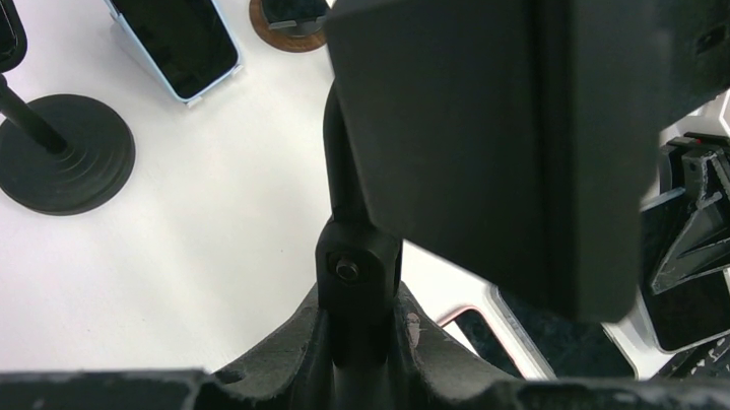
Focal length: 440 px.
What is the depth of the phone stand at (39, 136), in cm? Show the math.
Physical size ≈ 10.1 cm
Edges: (22, 204), (50, 95)
Apparent size = √((50 - 22)² + (204 - 95)²) = 113 px
Distance = focal length · physical size / apparent size = 440 · 10.1 / 113 = 39.3 cm
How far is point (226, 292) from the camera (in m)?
0.380
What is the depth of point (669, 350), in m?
0.403
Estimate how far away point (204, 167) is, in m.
0.405
